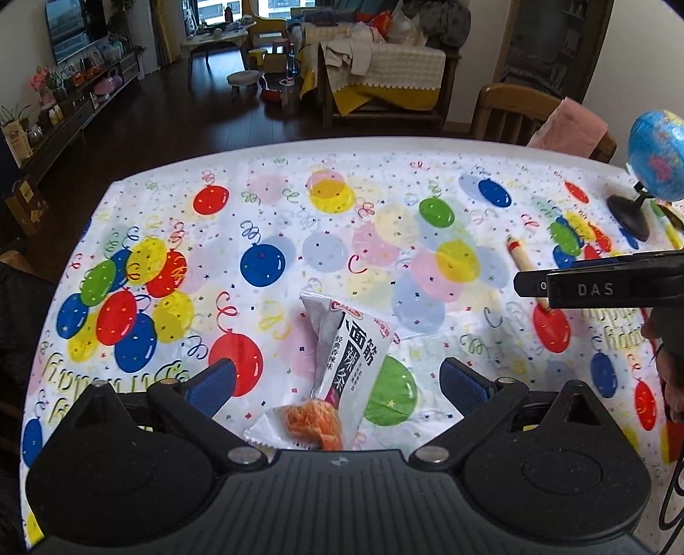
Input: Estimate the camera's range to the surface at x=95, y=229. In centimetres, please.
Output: about 28 cm
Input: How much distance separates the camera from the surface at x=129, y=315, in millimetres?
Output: about 227 mm
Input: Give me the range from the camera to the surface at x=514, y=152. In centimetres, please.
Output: about 42 cm
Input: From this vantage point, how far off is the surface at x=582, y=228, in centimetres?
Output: about 32 cm
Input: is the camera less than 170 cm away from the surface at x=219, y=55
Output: nope
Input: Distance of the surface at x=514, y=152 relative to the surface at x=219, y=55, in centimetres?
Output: about 405 cm
